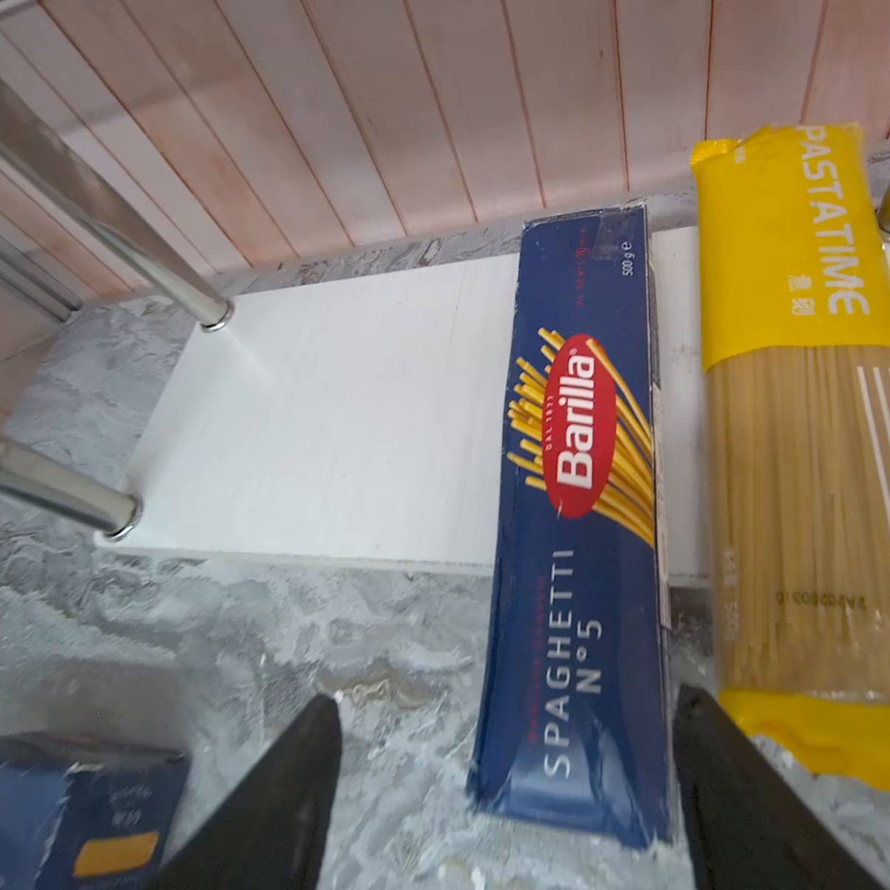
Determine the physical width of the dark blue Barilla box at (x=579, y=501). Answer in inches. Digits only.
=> 2.6
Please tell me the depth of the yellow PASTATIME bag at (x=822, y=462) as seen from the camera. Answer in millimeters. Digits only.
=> 193
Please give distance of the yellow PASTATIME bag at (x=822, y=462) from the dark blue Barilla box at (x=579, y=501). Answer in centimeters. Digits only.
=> 9.5
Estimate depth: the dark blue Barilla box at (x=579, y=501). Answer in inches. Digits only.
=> 8.0
